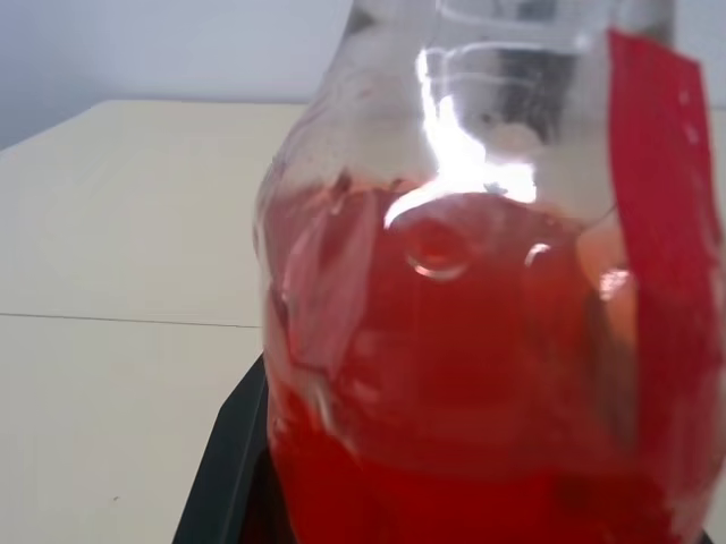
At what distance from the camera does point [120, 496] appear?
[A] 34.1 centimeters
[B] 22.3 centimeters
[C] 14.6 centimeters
[C] 14.6 centimeters
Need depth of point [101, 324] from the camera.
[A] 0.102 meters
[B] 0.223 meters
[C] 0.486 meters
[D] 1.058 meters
[B] 0.223 meters
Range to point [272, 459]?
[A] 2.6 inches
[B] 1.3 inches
[A] 2.6 inches
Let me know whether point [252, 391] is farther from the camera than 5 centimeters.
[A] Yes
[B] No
[A] Yes
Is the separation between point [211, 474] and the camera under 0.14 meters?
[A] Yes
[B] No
[A] Yes
